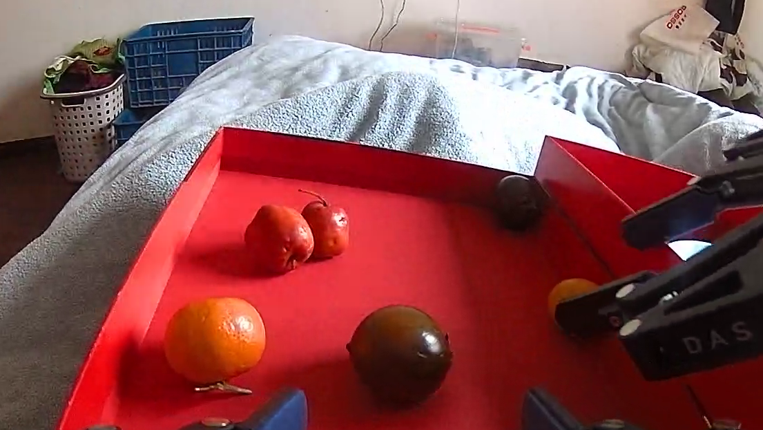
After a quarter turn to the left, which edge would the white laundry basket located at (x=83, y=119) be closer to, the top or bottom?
bottom

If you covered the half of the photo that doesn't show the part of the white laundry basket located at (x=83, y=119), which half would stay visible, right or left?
left

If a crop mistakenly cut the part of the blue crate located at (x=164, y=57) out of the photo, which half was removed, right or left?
left

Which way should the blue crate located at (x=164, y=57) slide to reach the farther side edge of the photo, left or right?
right

